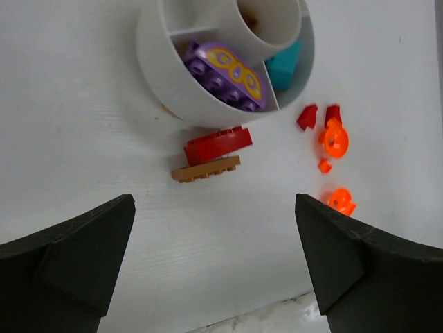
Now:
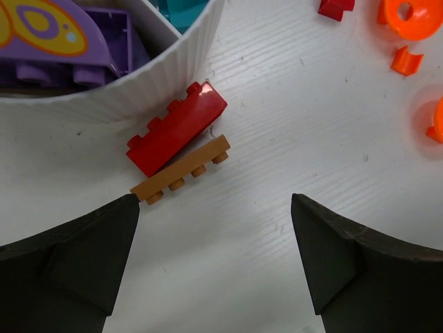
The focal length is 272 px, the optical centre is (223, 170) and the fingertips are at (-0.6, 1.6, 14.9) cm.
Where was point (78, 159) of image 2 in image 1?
[148, 132]
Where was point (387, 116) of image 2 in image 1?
[310, 189]
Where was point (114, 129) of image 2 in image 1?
[179, 127]
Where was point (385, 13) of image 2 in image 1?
[325, 138]
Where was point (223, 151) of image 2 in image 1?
[234, 165]
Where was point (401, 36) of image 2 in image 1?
[327, 152]
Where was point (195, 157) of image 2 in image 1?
[220, 163]
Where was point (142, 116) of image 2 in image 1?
[197, 128]
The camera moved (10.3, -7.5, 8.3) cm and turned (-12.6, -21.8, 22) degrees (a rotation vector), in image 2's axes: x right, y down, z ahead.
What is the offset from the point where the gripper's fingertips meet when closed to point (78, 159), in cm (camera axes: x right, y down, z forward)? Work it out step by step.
Same point in image 1: (148, 132)
Lens distortion: small
Without the rotation = (148, 132) rotated by (12.6, 21.8, -22) degrees = (230, 84)
Shift in x = 230 − 78 = 152 px
Pixels from centre = 230 − 223 = 7 px
Depth = (focal length × move right − pixels from centre × move ahead) ÷ shift = (272 × 10.3 − 7 × 8.3) ÷ 152 = (2801.6 − 58.1) ÷ 152 = 2743.5 ÷ 152 = 18.0 cm
Right of the camera = (x − centre x) × depth ÷ focal length = (78 − 223) × 18.0 ÷ 272 = -9.6 cm
Down from the camera = (y − centre y) × depth ÷ focal length = (159 − 170) × 18.0 ÷ 272 = -0.7 cm
Offset = (right, down, depth) − fingertips = (-9.6, -0.7, 18.0) − (-0.6, 1.6, 14.9) = (-9.0, -2.3, 3.1) cm
If I closed now, would that point be between the fingertips? no
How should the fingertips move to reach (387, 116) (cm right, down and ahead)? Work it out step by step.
Same point in image 1: (310, 189)
Lens distortion: small
Without the rotation = (310, 189) rotated by (12.6, 21.8, -22) degrees = (437, 60)
Shift in y = 60 − 116 = -56 px
Pixels from centre = 60 − 170 = -110 px
Depth = (focal length × move down − pixels from centre × move ahead) ÷ shift = (272 × (-7.5) − (-110) × 8.3) ÷ (-56) = (-2040 − (-913)) ÷ (-56) = -1127 ÷ (-56) = 20.1 cm
Right of the camera = (x − centre x) × depth ÷ focal length = (387 − 223) × 20.1 ÷ 272 = 12.1 cm
Down from the camera = (y − centre y) × depth ÷ focal length = (116 − 170) × 20.1 ÷ 272 = -4.0 cm
Offset = (right, down, depth) − fingertips = (12.1, -4.0, 20.1) − (-0.6, 1.6, 14.9) = (12.7, -5.6, 5.2) cm
If I closed now, would that point be between the fingertips? no
